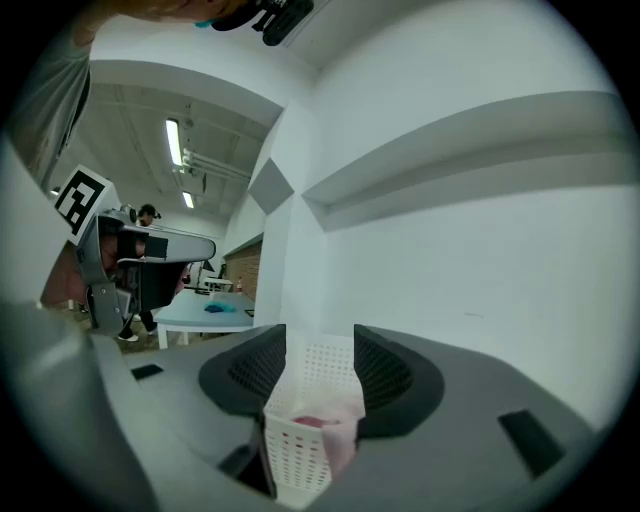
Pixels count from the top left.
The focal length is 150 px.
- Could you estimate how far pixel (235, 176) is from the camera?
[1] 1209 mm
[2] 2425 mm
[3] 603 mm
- 2
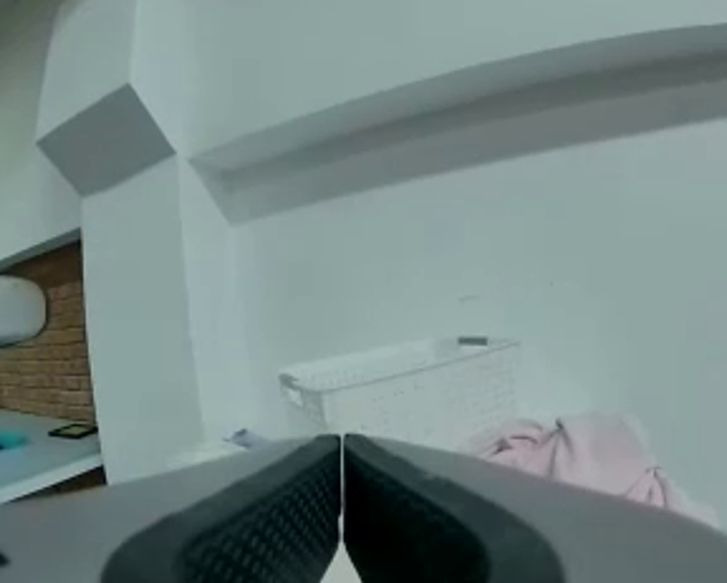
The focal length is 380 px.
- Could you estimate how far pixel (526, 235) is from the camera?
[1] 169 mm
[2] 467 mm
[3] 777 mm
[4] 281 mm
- 3
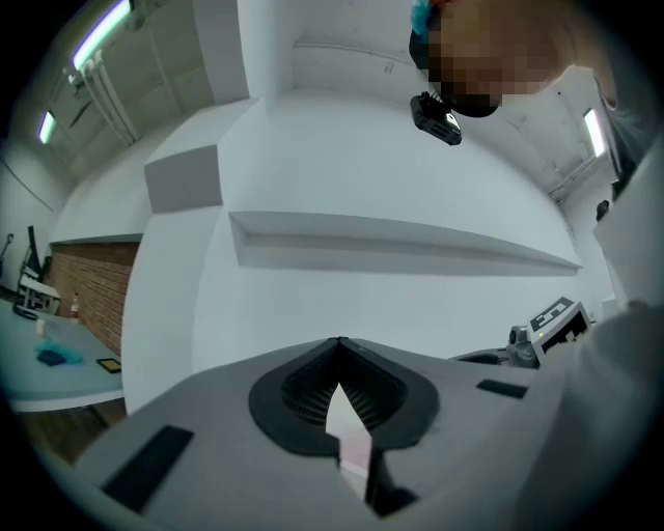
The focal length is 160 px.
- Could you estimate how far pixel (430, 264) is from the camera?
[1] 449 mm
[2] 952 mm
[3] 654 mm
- 3
